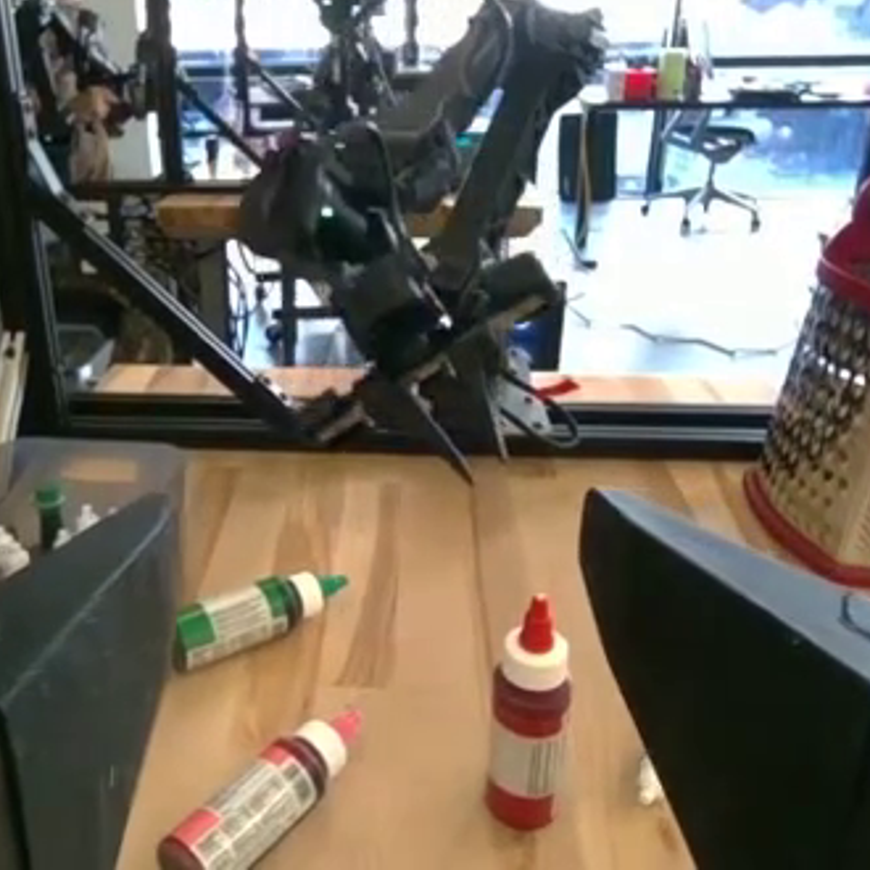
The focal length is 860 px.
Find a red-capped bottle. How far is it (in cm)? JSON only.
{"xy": [531, 673], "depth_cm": 36.6}
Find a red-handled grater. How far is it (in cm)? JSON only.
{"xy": [866, 483], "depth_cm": 54.2}
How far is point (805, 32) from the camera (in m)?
3.677
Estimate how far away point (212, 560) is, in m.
0.604
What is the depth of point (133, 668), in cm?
8.6
